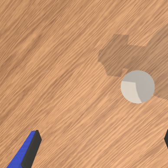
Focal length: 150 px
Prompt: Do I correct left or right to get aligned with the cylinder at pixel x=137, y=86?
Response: Right

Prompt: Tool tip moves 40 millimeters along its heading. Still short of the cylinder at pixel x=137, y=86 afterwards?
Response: Yes

